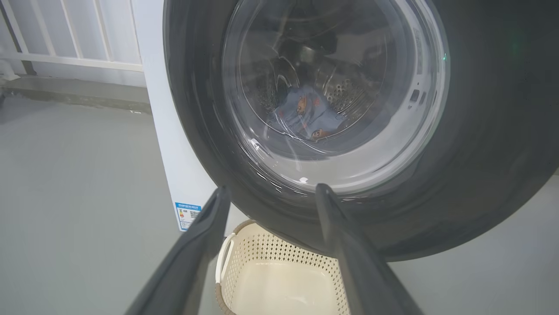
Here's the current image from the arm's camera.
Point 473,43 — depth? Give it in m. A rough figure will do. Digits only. 0.26
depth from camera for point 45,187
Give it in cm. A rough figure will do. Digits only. 64
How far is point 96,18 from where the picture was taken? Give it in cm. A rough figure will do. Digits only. 89
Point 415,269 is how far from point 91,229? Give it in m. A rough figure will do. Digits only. 0.90
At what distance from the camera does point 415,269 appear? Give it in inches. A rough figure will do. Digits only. 22
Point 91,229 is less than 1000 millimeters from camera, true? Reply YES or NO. YES.
